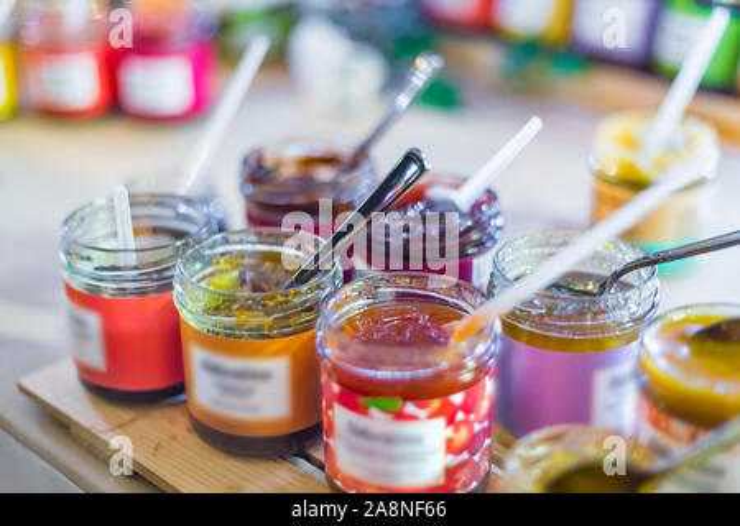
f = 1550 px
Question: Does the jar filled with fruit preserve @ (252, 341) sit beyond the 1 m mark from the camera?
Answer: no

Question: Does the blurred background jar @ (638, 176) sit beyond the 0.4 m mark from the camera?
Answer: yes

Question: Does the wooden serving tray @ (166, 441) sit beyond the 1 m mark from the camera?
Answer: no

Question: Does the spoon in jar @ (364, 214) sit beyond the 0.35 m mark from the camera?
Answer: yes

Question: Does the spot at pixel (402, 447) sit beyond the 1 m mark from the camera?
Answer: no

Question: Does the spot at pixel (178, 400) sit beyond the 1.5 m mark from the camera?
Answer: no

